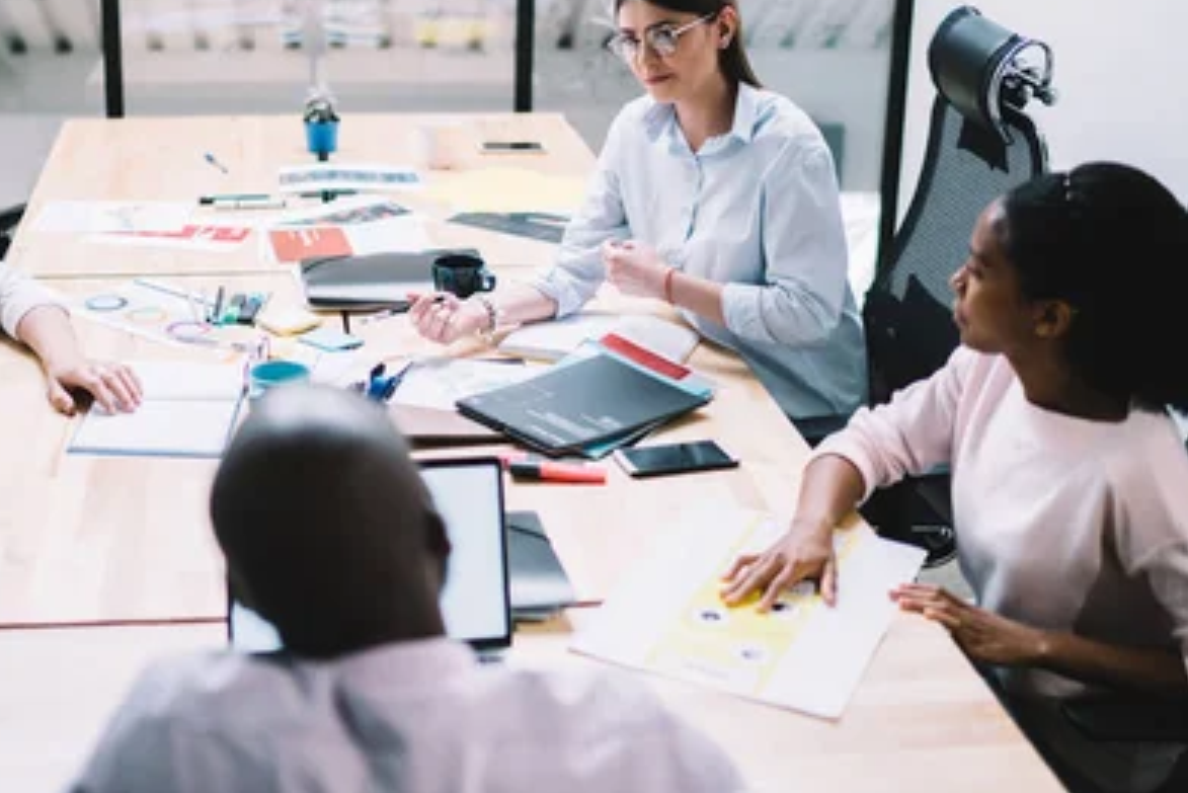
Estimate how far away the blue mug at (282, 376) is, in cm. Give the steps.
Edge pixels: (249, 390), (310, 369)
True size across the view ≈ 8.4 cm
Size in pixels = √((310 - 249)² + (390 - 369)²) = 65 px
Focal length ≈ 1640 px
Depth = focal length · true size / size in pixels = 1640 · 8.4 / 65 = 211.9 cm
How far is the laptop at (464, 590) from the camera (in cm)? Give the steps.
Edge pixels: (226, 581), (511, 581)
True size across the view ≈ 25.7 cm
Size in pixels = 511 - 226 = 285 px
Depth = focal length · true size / size in pixels = 1640 · 25.7 / 285 = 147.9 cm
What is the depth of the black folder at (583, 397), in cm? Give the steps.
Edge pixels: (457, 408), (709, 392)
True size across the view ≈ 31.6 cm
Size in pixels = √((709 - 457)² + (408 - 392)²) = 253 px
Depth = focal length · true size / size in pixels = 1640 · 31.6 / 253 = 204.8 cm
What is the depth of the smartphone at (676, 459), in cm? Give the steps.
Edge pixels: (619, 463), (730, 453)
True size across the view ≈ 12.9 cm
Size in pixels = √((730 - 619)² + (463 - 453)²) = 111 px
Depth = focal length · true size / size in pixels = 1640 · 12.9 / 111 = 190.6 cm
